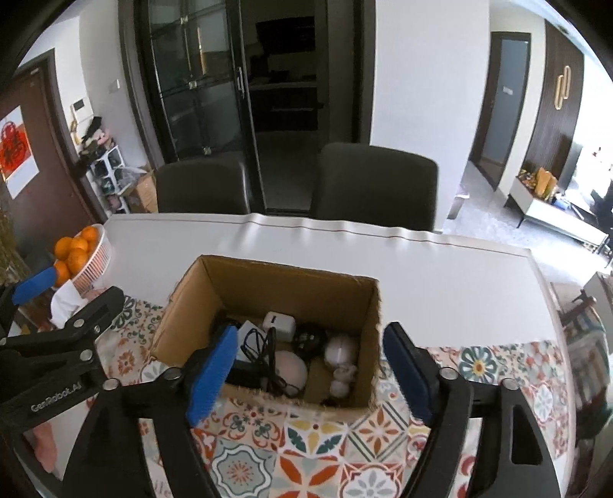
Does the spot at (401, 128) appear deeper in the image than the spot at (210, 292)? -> yes
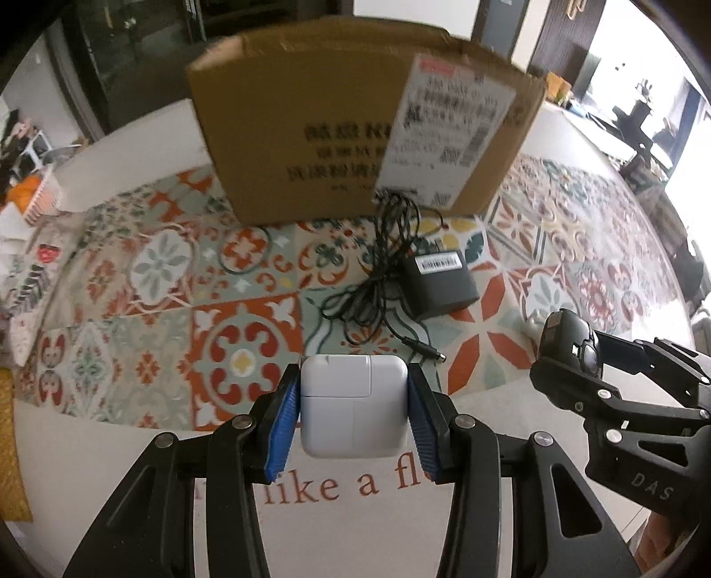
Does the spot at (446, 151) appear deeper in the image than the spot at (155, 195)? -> no
